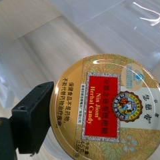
closer one (the round gold candy tin seen at (107, 107), the spot at (80, 18)) - The round gold candy tin seen at (107, 107).
the spot at (110, 126) range from camera - 7.7 cm.
range to the spot at (71, 145) - 7.6 cm.
